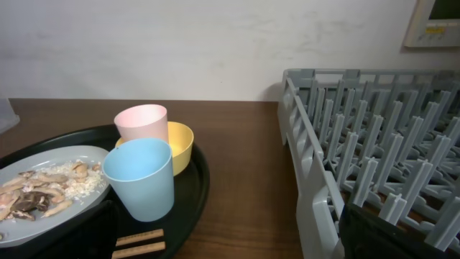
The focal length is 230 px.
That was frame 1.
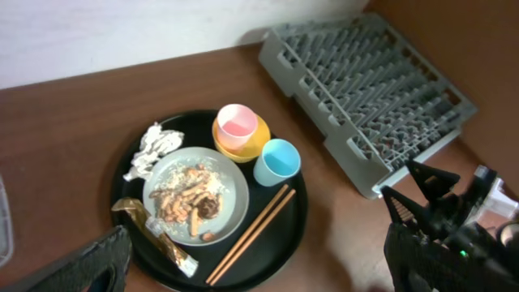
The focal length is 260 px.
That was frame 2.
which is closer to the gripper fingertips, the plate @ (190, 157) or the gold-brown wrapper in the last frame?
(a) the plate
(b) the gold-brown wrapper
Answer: b
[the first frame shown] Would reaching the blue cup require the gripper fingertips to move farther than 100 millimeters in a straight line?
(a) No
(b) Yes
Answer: b
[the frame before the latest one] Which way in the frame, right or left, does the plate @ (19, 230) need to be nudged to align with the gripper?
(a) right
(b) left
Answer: a
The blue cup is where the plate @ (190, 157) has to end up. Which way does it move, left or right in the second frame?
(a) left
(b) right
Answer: b
